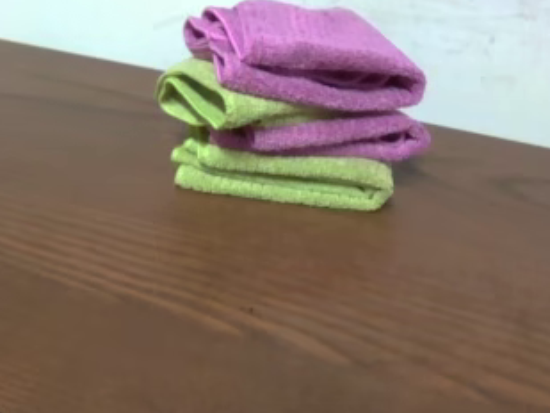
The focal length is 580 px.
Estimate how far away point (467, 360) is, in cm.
32.1
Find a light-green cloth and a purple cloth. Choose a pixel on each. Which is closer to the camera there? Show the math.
Light-green cloth: at (340, 184), depth ~ 42.7 cm
Purple cloth: at (305, 56), depth ~ 36.9 cm
Compare the depths: 36.9 < 42.7
Closer to the camera: purple cloth
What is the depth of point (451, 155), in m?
0.529
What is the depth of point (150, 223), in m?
0.400
